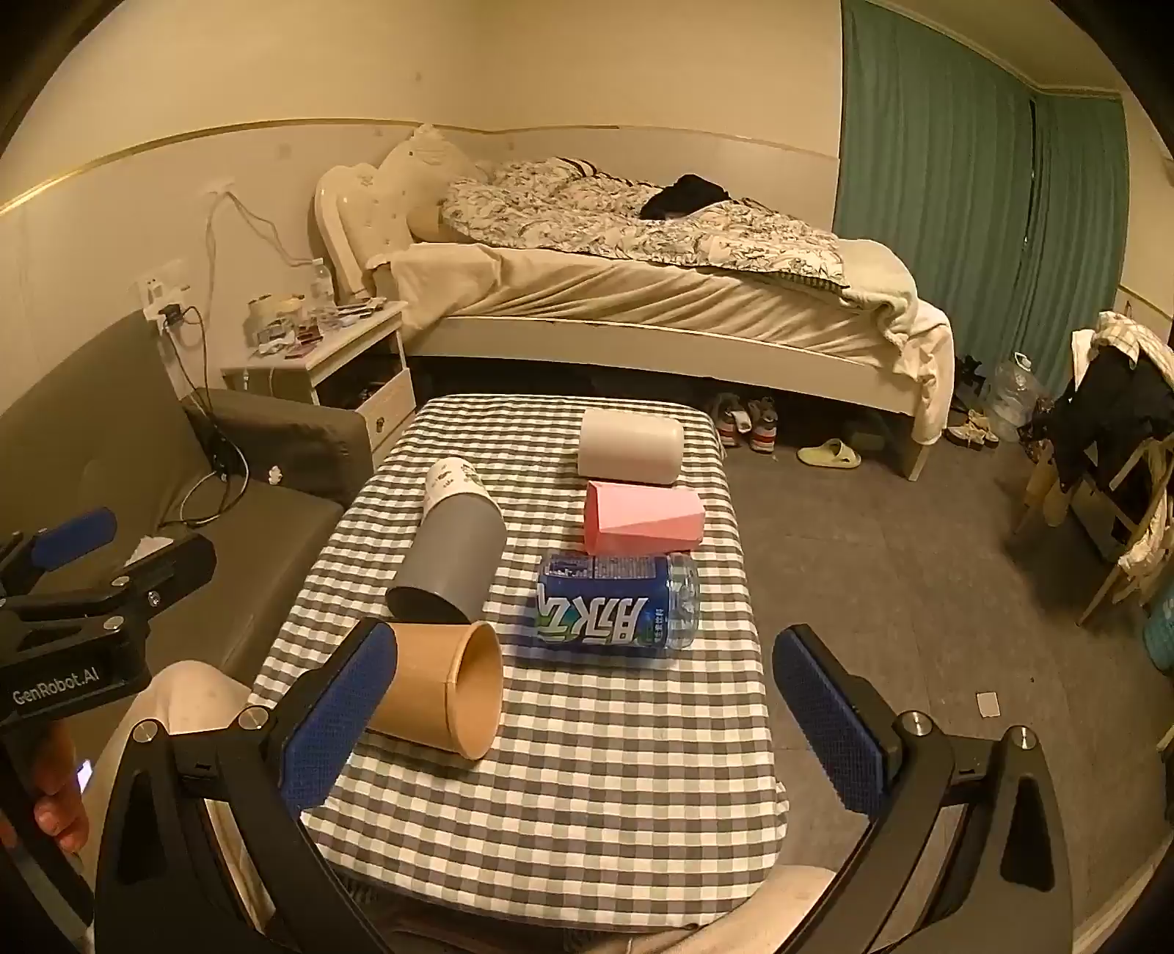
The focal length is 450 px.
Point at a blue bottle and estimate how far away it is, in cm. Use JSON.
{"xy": [593, 601], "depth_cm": 28.9}
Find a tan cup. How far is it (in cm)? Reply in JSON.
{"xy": [442, 700], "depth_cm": 21.4}
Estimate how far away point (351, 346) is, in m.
1.06
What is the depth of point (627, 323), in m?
1.26
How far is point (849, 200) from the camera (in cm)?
194.5
